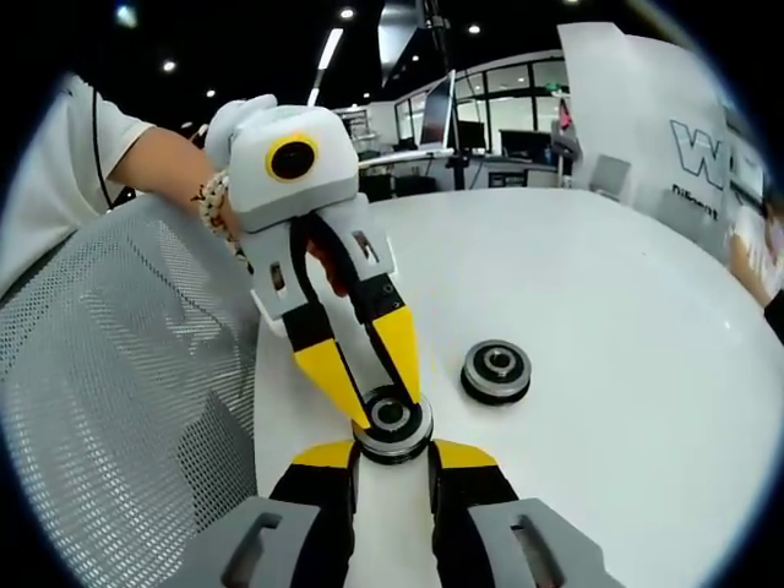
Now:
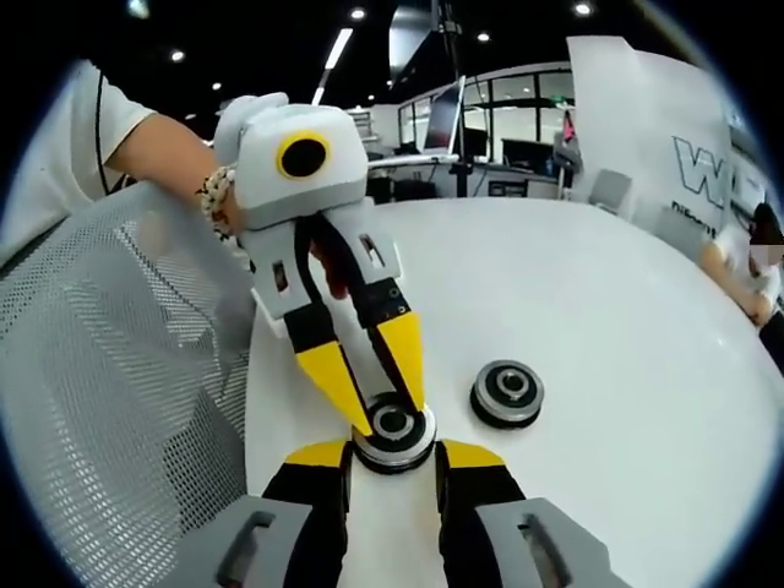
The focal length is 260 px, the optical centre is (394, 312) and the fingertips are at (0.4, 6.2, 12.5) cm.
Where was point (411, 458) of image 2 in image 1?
[408, 448]
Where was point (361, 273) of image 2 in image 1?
[356, 270]
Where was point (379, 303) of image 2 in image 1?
[374, 299]
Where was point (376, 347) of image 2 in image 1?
[373, 342]
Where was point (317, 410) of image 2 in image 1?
[320, 407]
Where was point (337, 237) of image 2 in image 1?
[332, 235]
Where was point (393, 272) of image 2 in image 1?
[387, 268]
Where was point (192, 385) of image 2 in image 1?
[205, 384]
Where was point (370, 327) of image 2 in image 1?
[367, 323]
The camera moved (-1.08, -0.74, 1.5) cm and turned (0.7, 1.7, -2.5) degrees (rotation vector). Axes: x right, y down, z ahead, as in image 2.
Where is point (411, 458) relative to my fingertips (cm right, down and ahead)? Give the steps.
Match in image 1: (408, 448)
Lens distortion: too large to triangulate
Estimated depth ~ 10.5 cm
Right of the camera ~ 0.8 cm
Down from the camera ~ 6.6 cm
From the fingertips = (right, down, depth) - fingertips = (0.8, 6.6, 10.5) - (0.4, 6.2, 12.5) = (0.4, 0.4, -2.0) cm
If I closed now, would that point be between the fingertips? yes
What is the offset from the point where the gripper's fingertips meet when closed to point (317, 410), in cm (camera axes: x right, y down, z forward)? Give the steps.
Match in image 1: (320, 407)
Lens distortion: too large to triangulate
Estimated depth ~ 14.4 cm
Right of the camera ~ -4.6 cm
Down from the camera ~ 5.9 cm
From the fingertips = (right, down, depth) - fingertips = (-4.6, 5.9, 14.4) - (0.4, 6.2, 12.5) = (-5.0, -0.3, 1.9) cm
If I closed now, would that point be between the fingertips? no
